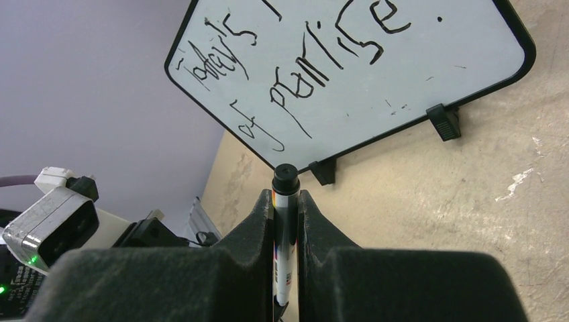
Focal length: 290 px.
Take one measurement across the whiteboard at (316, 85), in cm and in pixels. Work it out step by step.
Actual size ≈ 33.4 cm
Edges: (176, 85), (506, 85)
Size in pixels = 506 - 176 = 330 px
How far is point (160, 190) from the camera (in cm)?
75.8
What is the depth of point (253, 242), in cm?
8.9
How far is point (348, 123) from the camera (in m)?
0.29
